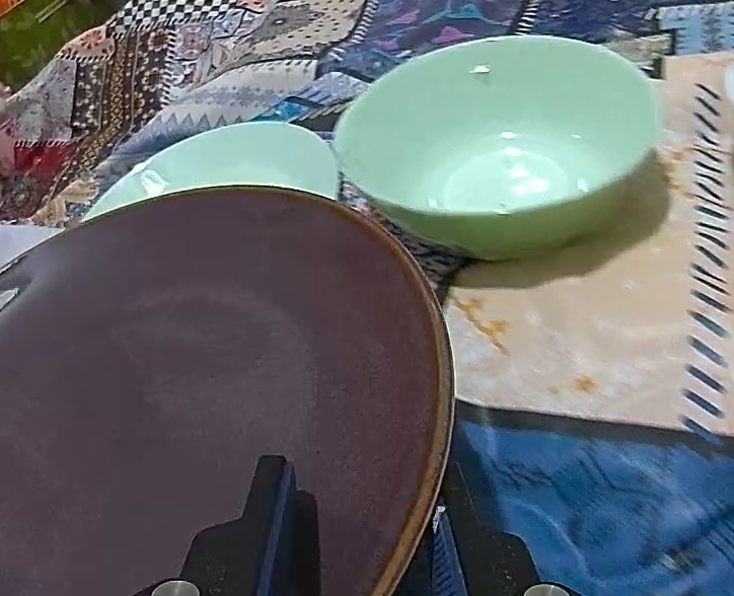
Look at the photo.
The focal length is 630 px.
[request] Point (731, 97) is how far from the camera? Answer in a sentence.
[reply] Point (731, 97) appears at a camera distance of 23.2 centimetres.
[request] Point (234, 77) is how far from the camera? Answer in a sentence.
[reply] Point (234, 77) appears at a camera distance of 60.5 centimetres.
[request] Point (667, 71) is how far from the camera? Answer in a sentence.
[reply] Point (667, 71) appears at a camera distance of 30.6 centimetres.
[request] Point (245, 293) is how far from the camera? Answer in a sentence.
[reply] Point (245, 293) appears at a camera distance of 16.8 centimetres.
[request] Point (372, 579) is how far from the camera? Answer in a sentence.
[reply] Point (372, 579) appears at a camera distance of 9.9 centimetres.
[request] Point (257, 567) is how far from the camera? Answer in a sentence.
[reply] Point (257, 567) appears at a camera distance of 8.4 centimetres.
